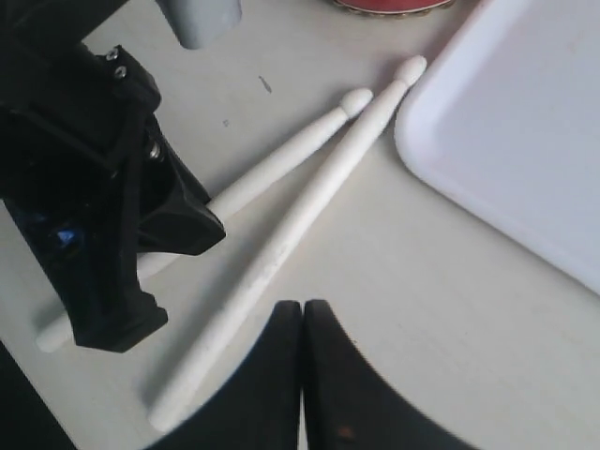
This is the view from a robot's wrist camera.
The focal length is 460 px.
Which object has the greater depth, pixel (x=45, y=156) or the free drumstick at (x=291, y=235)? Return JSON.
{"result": "free drumstick at (x=291, y=235)"}
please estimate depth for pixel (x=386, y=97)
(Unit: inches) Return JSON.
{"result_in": 9.8}
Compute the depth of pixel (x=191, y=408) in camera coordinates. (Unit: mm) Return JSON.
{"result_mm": 241}
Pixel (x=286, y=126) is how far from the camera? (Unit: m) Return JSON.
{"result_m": 0.264}
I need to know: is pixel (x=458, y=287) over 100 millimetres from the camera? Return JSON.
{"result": true}
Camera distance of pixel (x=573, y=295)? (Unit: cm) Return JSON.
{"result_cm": 20.6}
